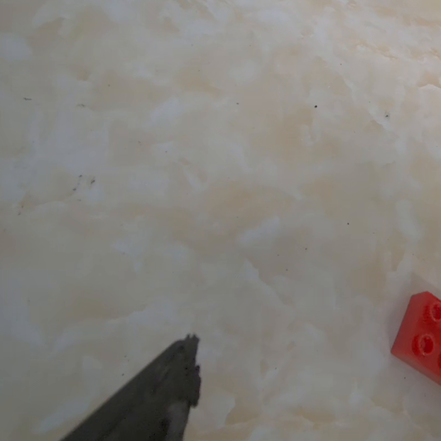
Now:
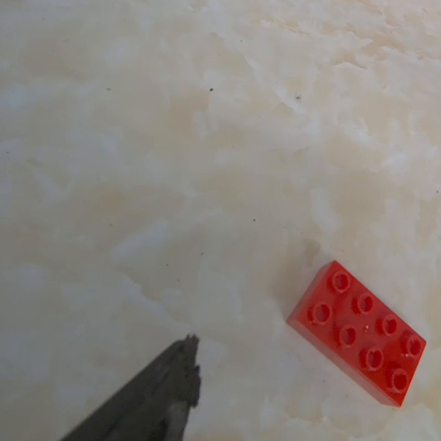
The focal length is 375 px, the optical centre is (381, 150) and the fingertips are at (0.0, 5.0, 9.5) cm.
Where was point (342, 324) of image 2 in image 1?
[419, 330]
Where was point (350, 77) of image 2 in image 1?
[434, 98]
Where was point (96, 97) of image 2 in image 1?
[228, 110]
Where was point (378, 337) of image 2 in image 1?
out of view
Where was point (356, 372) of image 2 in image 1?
[437, 375]
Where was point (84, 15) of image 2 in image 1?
[221, 41]
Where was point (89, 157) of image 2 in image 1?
[223, 159]
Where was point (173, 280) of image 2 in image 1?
[282, 268]
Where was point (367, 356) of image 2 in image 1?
out of view
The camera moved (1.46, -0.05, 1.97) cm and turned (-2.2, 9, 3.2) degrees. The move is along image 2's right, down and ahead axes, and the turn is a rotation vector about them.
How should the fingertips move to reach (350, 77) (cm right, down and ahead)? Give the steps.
In image 1: (434, 98)
Lens distortion: small
Without the rotation = (434, 98) rotated by (2.2, -9, -3.2) degrees = (372, 83)
Disparity in x = 372 − 350 = 22 px
Pixels from centre = 372 − 381 = -9 px
Depth = (focal length × move right − pixels from centre × move ahead) / disparity = (375 × 1.46 − (-9) × 1.97) / 22 = (547.5 − (-17.73)) / 22 = 565.23 / 22 = 25.7 cm
Right of the camera ≈ -2.1 cm
Down from the camera ≈ -4.7 cm
From the fingertips = (right, down, depth) − fingertips = (-2.1, -4.7, 25.7) − (0.0, 5.0, 9.5) = (-2.1, -9.7, 16.2) cm
Would closing now pinch that exact spot? no
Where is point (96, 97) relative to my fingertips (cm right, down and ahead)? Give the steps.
In image 1: (228, 110)
Lens distortion: small
Without the rotation = (228, 110) rotated by (2.2, -9, -3.2) degrees = (150, 103)
Disparity in x = 150 − 96 = 54 px
Pixels from centre = 150 − 381 = -231 px
Depth = (focal length × move right − pixels from centre × move ahead) / disparity = (375 × 1.46 − (-231) × 1.97) / 54 = (547.5 − (-455.07)) / 54 = 1002.57 / 54 = 18.6 cm
Right of the camera = (x − centre x) × depth / focal length = (96 − 381) × 18.6 / 375 = -14.1 cm
Down from the camera = (y − centre y) × depth / focal length = (97 − 150) × 18.6 / 375 = -2.6 cm
From the fingertips = (right, down, depth) − fingertips = (-14.1, -2.6, 18.6) − (0.0, 5.0, 9.5) = (-14.1, -7.6, 9.1) cm
Would closing now pinch that exact spot? no
